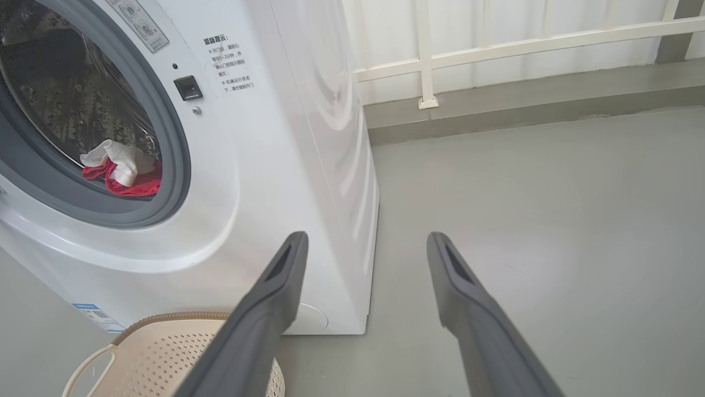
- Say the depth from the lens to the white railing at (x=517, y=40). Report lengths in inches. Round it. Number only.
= 41
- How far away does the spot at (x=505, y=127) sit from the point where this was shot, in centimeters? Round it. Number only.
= 104
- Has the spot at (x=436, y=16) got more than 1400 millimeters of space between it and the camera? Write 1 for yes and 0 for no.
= 0
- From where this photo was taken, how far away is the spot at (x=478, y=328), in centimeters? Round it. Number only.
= 7
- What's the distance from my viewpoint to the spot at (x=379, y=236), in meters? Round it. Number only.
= 0.74
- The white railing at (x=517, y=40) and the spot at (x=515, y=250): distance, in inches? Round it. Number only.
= 32
